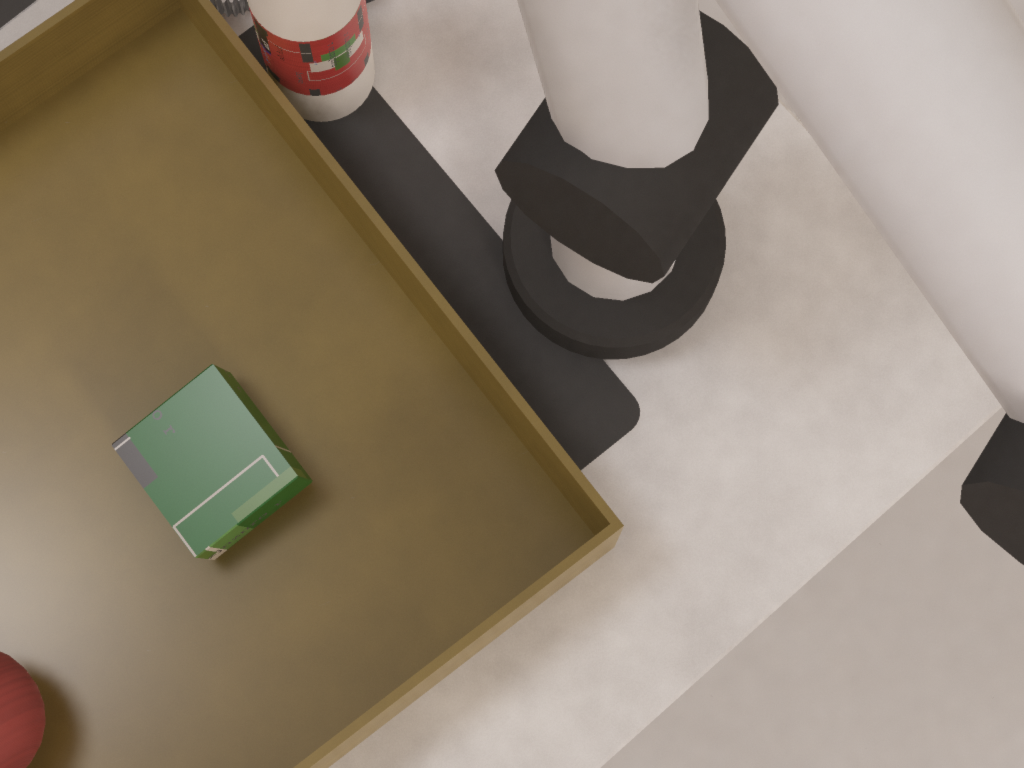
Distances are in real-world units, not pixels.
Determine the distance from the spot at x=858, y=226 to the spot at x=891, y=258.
approximately 2.6 cm
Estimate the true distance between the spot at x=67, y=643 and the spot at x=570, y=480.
approximately 28.2 cm
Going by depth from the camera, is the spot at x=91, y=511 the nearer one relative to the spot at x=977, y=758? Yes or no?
yes
